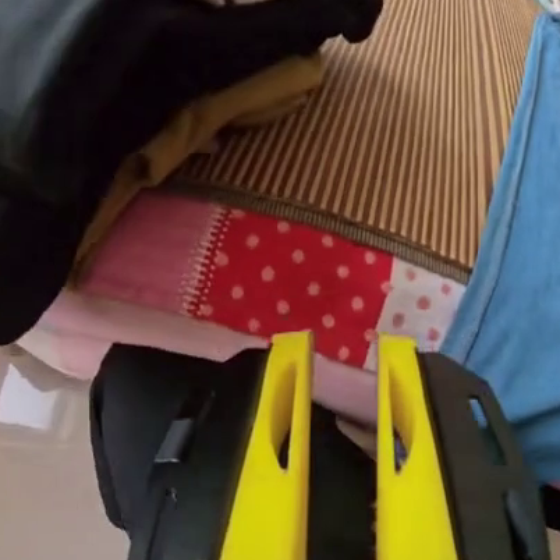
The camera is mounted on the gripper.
Q: Camera distance of the spot at pixel (x=450, y=50)? Measure in cm.
A: approx. 44.8 cm
Q: Let me check the distance from the spot at pixel (x=450, y=96) to the spot at pixel (x=251, y=275). Measure in cm.
A: approx. 31.8 cm
Q: What's the camera's distance to the spot at pixel (x=251, y=275)? Measure in cm.
A: approx. 27.0 cm
Q: From where this photo was taken, how far away is the spot at pixel (x=557, y=48)? Measure in cm.
A: approx. 58.4 cm
Q: Which would the camera see as farther away: the spot at pixel (x=177, y=329) or the spot at pixel (x=450, y=96)?
A: the spot at pixel (x=450, y=96)
